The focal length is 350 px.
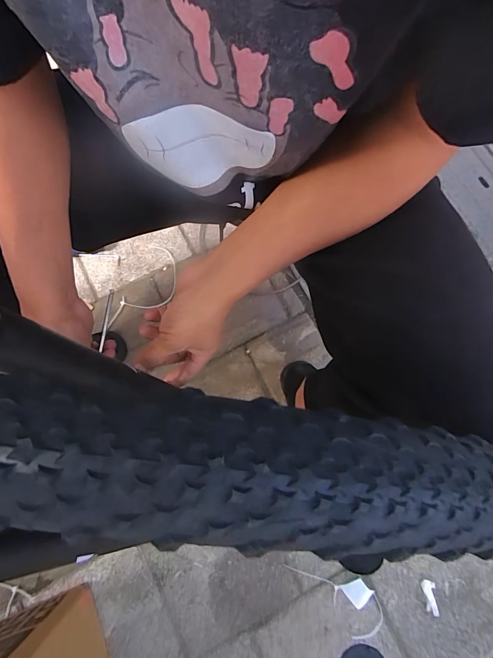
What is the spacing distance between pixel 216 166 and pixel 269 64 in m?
0.13

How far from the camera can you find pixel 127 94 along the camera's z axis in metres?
0.25

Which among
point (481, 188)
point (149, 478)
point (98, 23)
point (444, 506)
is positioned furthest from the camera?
point (481, 188)

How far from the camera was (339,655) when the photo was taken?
2.156 ft

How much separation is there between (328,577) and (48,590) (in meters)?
0.56

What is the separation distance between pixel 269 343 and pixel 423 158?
55.9cm

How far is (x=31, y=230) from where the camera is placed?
0.34 meters

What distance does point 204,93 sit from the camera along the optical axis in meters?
0.26

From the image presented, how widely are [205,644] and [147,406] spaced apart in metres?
0.80

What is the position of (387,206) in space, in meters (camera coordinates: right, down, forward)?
(0.125, -0.108, 0.308)

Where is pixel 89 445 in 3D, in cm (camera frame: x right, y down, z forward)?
(-4.8, 3.5, 10.5)

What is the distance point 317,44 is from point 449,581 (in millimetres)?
891

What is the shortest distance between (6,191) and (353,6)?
1.050ft

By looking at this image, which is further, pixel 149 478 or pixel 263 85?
pixel 263 85

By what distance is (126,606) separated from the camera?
26.91 inches

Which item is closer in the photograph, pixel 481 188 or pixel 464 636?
pixel 464 636

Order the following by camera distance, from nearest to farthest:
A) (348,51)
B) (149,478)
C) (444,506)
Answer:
1. (149,478)
2. (444,506)
3. (348,51)

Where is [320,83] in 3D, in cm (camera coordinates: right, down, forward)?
(4.5, -14.9, 21.1)

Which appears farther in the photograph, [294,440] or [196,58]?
[196,58]

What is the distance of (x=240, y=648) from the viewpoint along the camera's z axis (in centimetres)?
66.4

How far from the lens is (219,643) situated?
0.67m

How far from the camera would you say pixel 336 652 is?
657mm

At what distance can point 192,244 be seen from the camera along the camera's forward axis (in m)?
0.86
